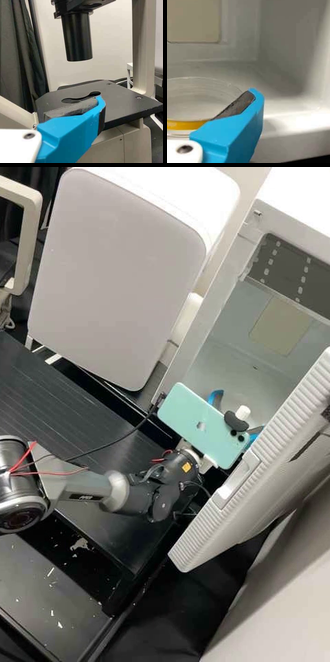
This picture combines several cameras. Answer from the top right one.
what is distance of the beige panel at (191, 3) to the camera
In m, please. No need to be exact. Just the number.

0.38

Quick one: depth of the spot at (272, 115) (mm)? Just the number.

211

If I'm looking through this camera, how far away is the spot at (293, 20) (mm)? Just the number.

291

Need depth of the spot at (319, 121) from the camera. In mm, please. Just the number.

204

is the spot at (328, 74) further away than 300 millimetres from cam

no

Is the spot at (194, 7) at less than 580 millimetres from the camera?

yes

